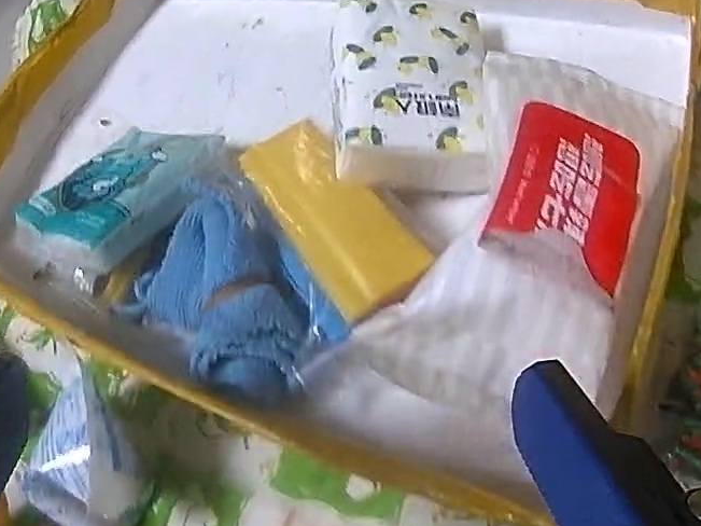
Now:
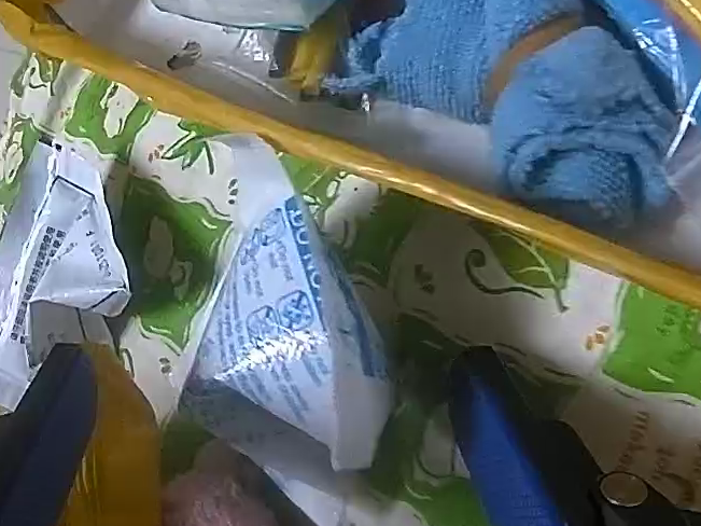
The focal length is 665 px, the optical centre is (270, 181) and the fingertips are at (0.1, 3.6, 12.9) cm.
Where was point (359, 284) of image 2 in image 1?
[127, 425]
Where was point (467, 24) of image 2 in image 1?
[193, 278]
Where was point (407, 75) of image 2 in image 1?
[161, 306]
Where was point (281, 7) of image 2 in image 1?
[91, 261]
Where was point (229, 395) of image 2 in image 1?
[47, 482]
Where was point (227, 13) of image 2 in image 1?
[63, 258]
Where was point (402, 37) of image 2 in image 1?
[159, 283]
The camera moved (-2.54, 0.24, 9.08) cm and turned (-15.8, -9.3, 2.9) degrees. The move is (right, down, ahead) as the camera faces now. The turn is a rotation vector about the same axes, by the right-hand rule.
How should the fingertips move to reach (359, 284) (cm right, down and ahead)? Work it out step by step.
Match in image 1: (127, 425)
Lens distortion: too large to triangulate
Depth by eye ≈ 13.9 cm
Right of the camera = (x - centre x) × depth / focal length = (359 - 270) × 13.9 / 665 = 1.9 cm
Down from the camera = (y - centre y) × depth / focal length = (284 - 181) × 13.9 / 665 = 2.2 cm
Offset = (right, down, depth) - fingertips = (1.9, 2.2, 13.9) - (0.1, 3.6, 12.9) = (1.8, -1.4, 1.0) cm
Between the fingers? maybe
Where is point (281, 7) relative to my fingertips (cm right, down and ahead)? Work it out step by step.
Match in image 1: (91, 261)
Lens distortion: too large to triangulate
Depth by eye ≈ 12.2 cm
Right of the camera = (x - centre x) × depth / focal length = (281 - 270) × 12.2 / 665 = 0.2 cm
Down from the camera = (y - centre y) × depth / focal length = (7 - 181) × 12.2 / 665 = -3.2 cm
Offset = (right, down, depth) - fingertips = (0.2, -3.2, 12.2) - (0.1, 3.6, 12.9) = (0.1, -6.8, -0.7) cm
Between the fingers? no
